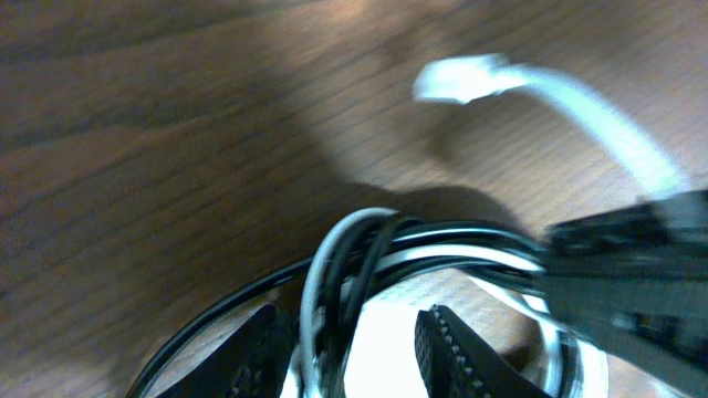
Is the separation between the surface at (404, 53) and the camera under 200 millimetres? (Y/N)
Y.
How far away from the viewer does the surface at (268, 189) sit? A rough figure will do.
Approx. 103 millimetres.
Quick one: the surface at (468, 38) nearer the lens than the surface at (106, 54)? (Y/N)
N.
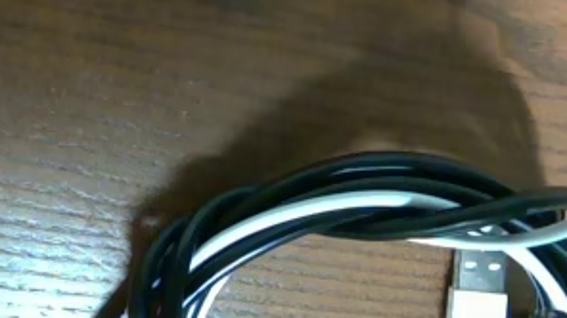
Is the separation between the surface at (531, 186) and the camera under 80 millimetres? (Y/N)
N.
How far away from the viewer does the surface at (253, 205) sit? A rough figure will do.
Approx. 128 millimetres.
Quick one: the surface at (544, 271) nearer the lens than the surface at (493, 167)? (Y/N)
Y.
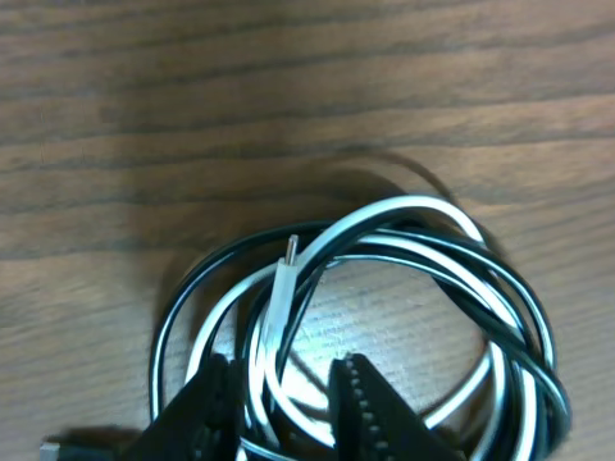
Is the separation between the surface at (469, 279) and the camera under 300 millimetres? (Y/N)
Y.
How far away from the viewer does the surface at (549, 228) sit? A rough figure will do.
Approx. 152 millimetres.
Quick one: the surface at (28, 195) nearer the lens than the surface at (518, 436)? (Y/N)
Y.
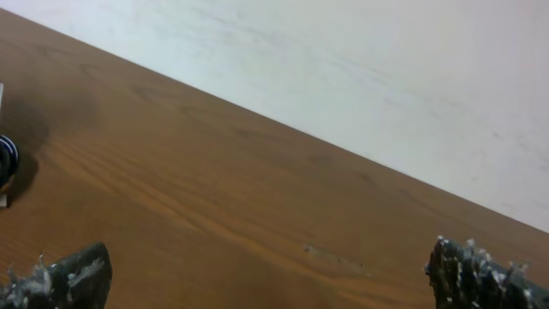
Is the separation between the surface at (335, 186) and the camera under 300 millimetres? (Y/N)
N.
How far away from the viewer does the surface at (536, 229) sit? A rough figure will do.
Approx. 600 millimetres.
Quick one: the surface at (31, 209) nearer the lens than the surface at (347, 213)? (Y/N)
Y.
